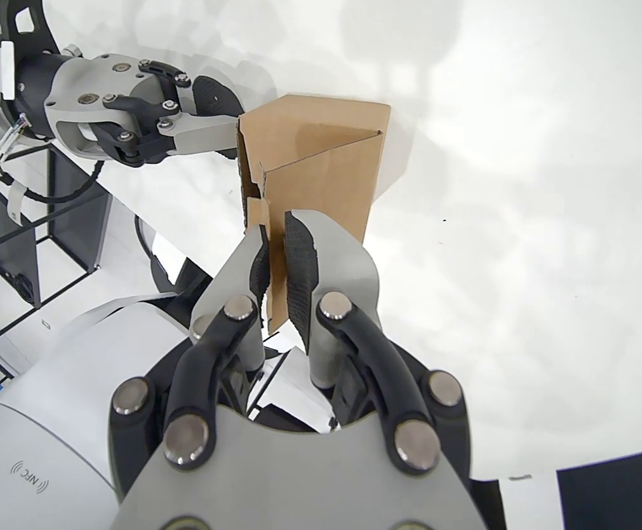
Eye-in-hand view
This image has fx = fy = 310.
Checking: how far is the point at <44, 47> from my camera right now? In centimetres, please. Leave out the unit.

17.4

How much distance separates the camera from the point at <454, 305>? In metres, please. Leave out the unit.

0.285

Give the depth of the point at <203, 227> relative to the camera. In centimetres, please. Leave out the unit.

33.7

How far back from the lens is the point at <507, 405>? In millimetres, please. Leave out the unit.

333

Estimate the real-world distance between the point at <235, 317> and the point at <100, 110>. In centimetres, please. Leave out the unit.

16.2

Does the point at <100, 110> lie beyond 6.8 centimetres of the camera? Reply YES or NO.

YES

